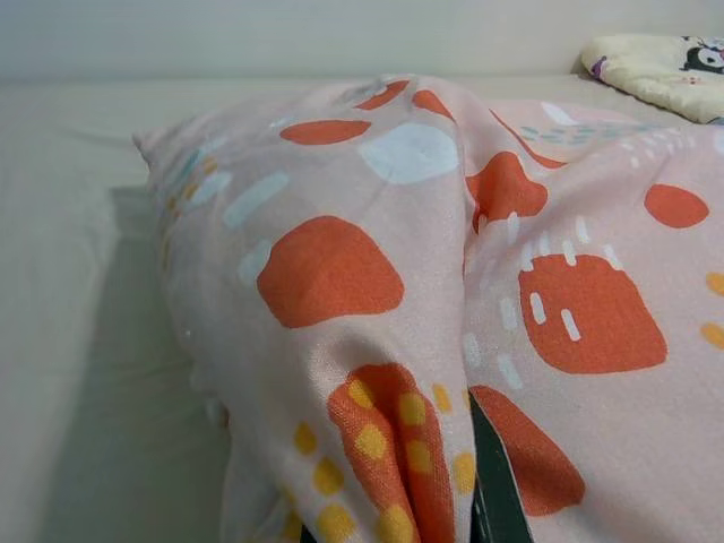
Operator: Give the 3D distance separating the spot at (243,299) and the pillow seen at (373,375). I need it in centimeters. Tell me briefly.
Robot: About 3.1 centimeters.
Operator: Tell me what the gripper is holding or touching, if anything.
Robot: The gripper is holding a pale pink patterned cloth.
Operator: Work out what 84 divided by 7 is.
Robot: It is 12
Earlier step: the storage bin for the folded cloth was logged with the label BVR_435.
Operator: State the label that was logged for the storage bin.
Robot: The storage bin's label was BVR_435.
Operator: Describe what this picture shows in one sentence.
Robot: A pale pink fabric item with orange, yellow and white shapes is bunched up in front of a light-coloured surface, with part of a cream cushion with a panda print at the upper right.
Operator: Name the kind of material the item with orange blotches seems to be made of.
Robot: Soft woven fabric
